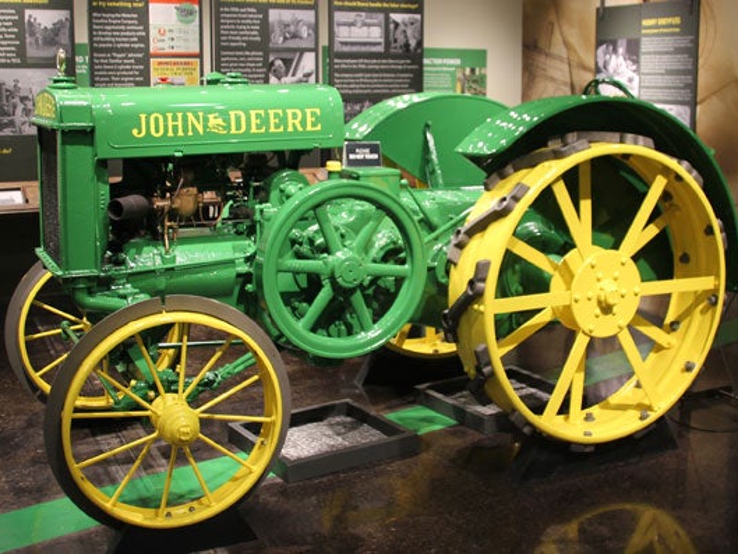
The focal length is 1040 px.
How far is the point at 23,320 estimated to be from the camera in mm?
4263

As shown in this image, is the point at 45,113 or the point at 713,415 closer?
the point at 45,113

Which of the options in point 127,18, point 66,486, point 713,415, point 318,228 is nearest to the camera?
point 66,486

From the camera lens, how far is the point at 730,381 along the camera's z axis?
15.6 ft

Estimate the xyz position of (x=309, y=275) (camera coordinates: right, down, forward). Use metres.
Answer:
(-0.22, -0.01, 3.82)

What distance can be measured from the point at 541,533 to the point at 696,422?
4.21ft

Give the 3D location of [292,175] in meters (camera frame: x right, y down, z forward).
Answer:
(-0.29, -0.38, 3.87)

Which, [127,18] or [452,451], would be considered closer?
[452,451]

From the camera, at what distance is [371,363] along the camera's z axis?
15.9 ft

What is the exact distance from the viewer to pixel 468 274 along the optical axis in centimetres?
354

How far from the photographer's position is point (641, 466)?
3812 mm

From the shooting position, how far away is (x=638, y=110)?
3765mm

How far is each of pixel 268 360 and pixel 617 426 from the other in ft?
4.53

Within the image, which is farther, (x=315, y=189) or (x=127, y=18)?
(x=127, y=18)

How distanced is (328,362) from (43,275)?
1380 millimetres

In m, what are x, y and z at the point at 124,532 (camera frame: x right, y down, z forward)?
(-0.77, 0.80, 3.27)

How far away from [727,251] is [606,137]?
74cm

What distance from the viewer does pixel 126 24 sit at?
6.50m

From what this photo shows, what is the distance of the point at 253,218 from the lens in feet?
12.6

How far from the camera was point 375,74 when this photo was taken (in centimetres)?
717

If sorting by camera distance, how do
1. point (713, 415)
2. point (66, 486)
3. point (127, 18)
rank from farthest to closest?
point (127, 18), point (713, 415), point (66, 486)

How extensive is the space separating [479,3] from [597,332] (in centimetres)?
494

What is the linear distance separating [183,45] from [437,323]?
347 cm
